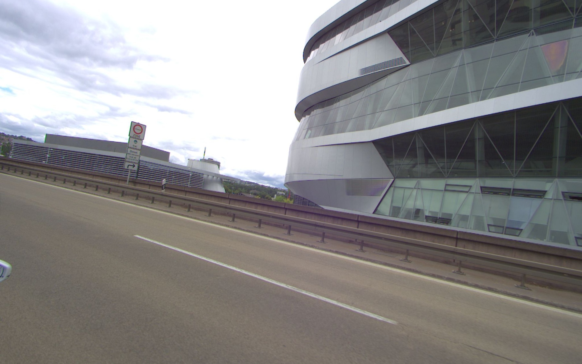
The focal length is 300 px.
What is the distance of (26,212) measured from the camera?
8.31 meters

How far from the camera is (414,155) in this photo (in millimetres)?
34892

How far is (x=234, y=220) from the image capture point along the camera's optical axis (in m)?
12.0

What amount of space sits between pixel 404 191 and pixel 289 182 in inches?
900

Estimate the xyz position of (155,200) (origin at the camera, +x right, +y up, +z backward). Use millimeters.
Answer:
(-7400, -563, -16173)

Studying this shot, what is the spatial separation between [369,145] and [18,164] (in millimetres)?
36302

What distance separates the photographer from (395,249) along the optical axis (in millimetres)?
9603

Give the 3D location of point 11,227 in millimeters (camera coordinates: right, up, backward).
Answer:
(-6013, -764, -6395)

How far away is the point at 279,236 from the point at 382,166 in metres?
30.8

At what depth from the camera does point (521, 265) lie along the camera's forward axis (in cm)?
695

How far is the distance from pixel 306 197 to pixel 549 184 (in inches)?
1272

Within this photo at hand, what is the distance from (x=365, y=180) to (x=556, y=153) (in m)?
19.3

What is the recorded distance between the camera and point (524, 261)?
7.92m

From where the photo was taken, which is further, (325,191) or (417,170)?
(325,191)

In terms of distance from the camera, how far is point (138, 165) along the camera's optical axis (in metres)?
17.2

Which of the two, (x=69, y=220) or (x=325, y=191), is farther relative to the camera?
(x=325, y=191)

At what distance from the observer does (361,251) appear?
9069 mm

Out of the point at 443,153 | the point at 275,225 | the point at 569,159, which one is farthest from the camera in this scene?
the point at 443,153

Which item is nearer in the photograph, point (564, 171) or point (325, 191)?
point (564, 171)

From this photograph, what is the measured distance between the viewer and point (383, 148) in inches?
1486

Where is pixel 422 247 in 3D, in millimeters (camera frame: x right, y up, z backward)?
(3511, -1477, -8072)

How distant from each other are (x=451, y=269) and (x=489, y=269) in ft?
3.80

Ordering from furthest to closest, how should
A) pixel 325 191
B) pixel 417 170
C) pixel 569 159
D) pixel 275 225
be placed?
pixel 325 191 → pixel 417 170 → pixel 569 159 → pixel 275 225
